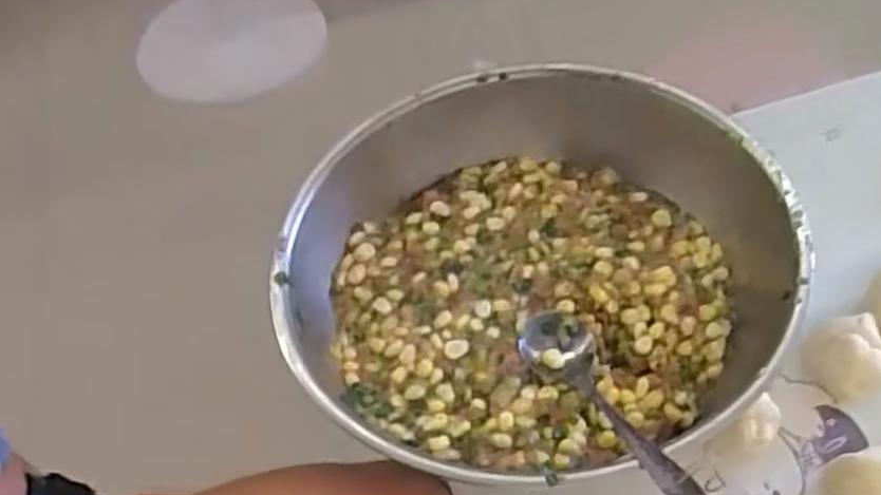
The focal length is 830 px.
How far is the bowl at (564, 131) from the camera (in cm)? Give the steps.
Edges: (271, 274), (812, 274)
Physical size ≈ 29.9 cm
Size in pixels = 812 - 271 = 541 px
Distance from the camera = focal length × physical size / size in pixels = 830 × 29.9 / 541 = 45.9 cm
